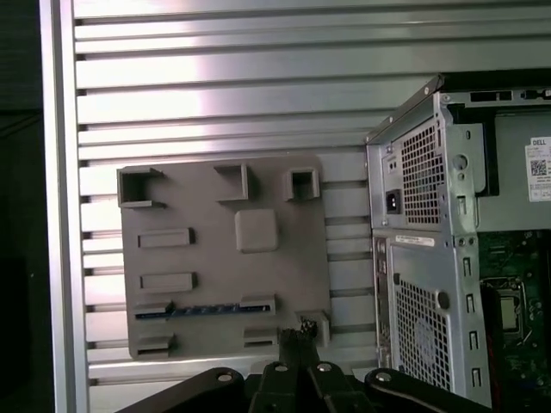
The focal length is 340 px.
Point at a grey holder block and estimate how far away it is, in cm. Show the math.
Position in the image: (133, 178)
Edge pixels: (139, 167), (141, 207)
Size in pixels = √((141 − 139)² + (207 − 167)²) = 40 px
Physical size ≈ 3.9 cm
Depth = focal length × physical size / size in pixels = 340 × 3.9 / 40 = 33.1 cm
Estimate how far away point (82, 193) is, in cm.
37.3
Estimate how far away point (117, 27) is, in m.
0.38
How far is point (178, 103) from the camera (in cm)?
37.8
